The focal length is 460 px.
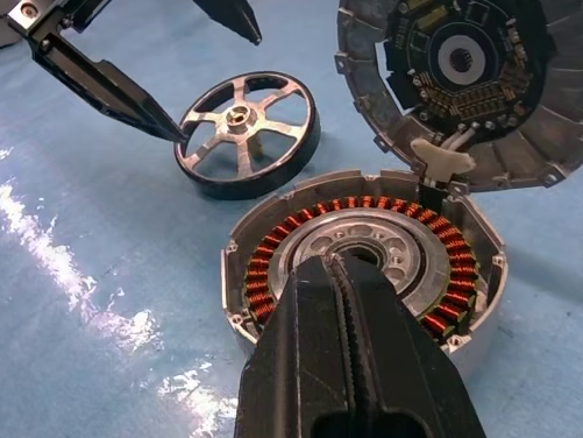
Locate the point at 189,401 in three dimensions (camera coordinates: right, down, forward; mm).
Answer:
(-37, 66, 166)

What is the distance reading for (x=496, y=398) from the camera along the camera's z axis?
14.7 centimetres

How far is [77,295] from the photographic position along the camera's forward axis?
0.219 metres

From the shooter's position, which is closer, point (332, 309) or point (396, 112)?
point (332, 309)

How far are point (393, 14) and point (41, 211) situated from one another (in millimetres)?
240

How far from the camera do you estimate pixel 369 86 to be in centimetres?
17.7

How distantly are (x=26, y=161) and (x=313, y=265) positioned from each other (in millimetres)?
327

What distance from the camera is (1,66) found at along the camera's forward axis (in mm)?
551

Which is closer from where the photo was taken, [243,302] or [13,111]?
[243,302]

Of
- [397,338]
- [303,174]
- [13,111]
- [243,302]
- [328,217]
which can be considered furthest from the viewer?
[13,111]

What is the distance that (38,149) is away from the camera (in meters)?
0.351

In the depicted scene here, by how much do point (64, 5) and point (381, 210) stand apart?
0.167m

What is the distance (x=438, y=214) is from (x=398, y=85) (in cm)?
5.1

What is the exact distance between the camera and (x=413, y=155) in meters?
0.180

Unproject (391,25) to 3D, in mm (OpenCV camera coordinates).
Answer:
(34, -66, 157)

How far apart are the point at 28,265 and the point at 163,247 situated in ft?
0.257

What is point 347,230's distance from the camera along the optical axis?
0.176 meters

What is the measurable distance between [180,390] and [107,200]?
15.0cm

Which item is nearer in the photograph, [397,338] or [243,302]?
[397,338]

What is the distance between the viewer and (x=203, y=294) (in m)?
0.206

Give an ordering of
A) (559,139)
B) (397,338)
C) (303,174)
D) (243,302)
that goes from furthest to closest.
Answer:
(303,174) → (243,302) → (559,139) → (397,338)

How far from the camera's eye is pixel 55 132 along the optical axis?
1.216 feet

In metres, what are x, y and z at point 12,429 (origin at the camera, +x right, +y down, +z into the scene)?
(-0.105, 0.079, 0.169)
